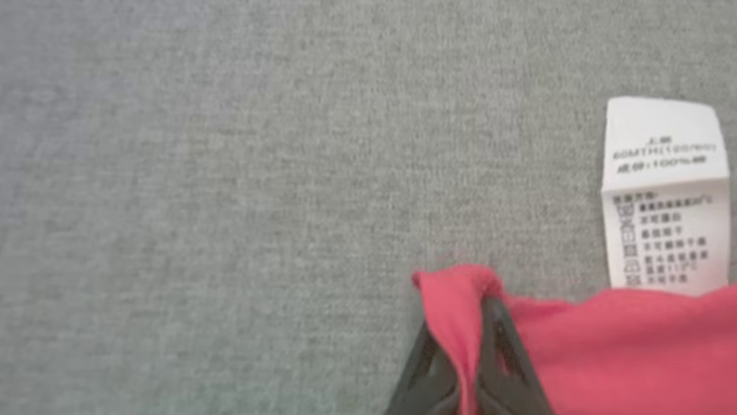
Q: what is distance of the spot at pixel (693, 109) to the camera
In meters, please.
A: The estimated depth of the spot at pixel (693, 109) from the camera is 0.114 m.
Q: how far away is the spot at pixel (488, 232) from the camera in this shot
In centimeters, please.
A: Seen from the camera, the spot at pixel (488, 232) lies at a depth of 10.5 cm.
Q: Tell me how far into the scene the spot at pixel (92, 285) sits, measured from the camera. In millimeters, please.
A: The depth of the spot at pixel (92, 285) is 109 mm.
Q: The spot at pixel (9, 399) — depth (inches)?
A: In this image, the depth of the spot at pixel (9, 399) is roughly 3.9 in.
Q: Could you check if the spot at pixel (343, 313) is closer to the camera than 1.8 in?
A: No
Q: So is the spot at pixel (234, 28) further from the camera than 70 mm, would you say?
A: Yes
